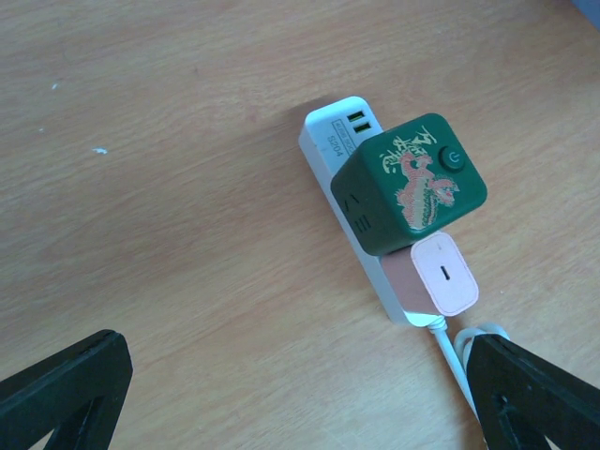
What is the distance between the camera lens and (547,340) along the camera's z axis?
0.877 feet

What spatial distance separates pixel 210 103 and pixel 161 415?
0.215 m

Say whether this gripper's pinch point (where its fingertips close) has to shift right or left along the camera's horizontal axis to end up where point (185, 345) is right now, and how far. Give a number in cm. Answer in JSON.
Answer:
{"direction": "left", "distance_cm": 7.3}

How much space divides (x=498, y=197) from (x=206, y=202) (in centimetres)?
22.4

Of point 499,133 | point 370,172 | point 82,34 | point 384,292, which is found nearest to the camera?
point 370,172

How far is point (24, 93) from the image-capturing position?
0.258 metres

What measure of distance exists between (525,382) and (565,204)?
286mm

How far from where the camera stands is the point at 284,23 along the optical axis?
29.7 cm

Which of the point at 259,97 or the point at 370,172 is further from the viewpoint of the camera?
the point at 259,97

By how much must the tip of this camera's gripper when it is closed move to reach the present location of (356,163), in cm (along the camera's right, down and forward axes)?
(3.0, -6.4, 9.1)

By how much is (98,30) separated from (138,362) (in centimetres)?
24.3

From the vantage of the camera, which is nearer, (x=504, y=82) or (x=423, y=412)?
(x=423, y=412)

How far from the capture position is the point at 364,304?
25.6 centimetres

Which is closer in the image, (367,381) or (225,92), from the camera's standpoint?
(367,381)

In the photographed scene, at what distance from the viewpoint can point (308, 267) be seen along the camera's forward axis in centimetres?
25.6

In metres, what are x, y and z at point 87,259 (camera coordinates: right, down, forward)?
(-0.137, 0.024, 0.239)

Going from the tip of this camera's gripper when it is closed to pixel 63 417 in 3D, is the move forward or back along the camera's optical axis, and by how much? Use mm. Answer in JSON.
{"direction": "back", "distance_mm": 25}

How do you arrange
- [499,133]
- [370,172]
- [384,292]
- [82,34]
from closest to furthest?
[370,172], [384,292], [82,34], [499,133]

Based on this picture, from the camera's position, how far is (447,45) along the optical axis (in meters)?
0.313

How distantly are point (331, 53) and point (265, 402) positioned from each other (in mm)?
264

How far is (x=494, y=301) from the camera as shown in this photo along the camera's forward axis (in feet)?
0.881

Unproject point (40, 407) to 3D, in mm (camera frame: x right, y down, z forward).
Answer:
(-45, 33, 65)

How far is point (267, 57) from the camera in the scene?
28.8 centimetres

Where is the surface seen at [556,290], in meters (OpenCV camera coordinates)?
(0.198, 0.052, 0.277)

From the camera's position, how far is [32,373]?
6.7 cm

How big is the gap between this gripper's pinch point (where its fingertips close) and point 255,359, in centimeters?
15.6

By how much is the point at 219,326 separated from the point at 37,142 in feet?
0.587
